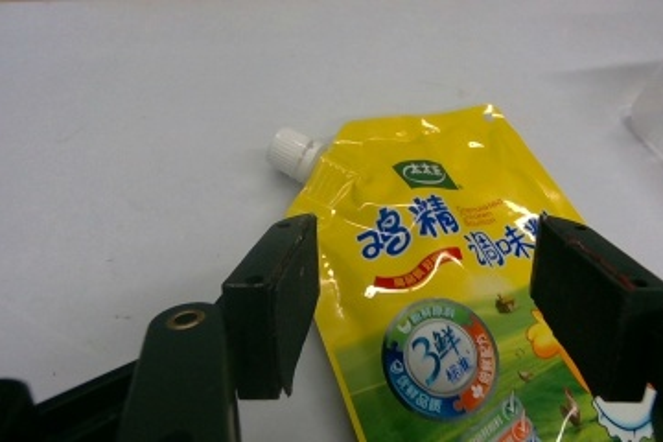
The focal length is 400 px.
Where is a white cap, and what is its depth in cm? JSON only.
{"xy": [295, 151], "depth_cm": 17.9}
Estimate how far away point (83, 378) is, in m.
0.133
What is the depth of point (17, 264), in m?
0.148
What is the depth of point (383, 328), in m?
0.147
